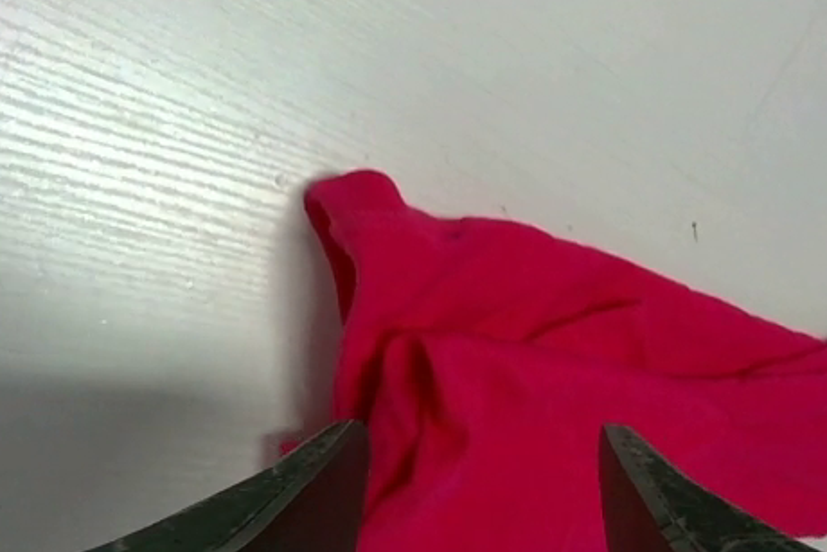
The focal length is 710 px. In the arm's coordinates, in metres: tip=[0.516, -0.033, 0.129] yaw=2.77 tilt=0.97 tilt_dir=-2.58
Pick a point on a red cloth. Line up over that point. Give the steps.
Red cloth: pixel (502, 340)
Going straight down, the gripper lands at: (269, 368)
Offset right in the picture ≈ 0.080 m
Offset up in the picture ≈ 0.005 m
Picture right, in the arm's axes = (cos(yaw), sin(yaw)) = (cos(2.77), sin(2.77)) = (-0.932, 0.363)
Picture up, in the arm's axes = (-sin(yaw), cos(yaw)) = (-0.363, -0.932)
Move = offset right × picture right + offset up × picture up = 0.080 × (-0.932, 0.363) + 0.005 × (-0.363, -0.932) = (-0.076, 0.024) m
Goal = tip + move = (0.516, -0.033) + (-0.076, 0.024) = (0.440, -0.009) m
Distance to move = √((-0.076)² + 0.024²) = 0.080 m
Already lined up (within 0.02 m)? 0.080 ≥ 0.02, so no
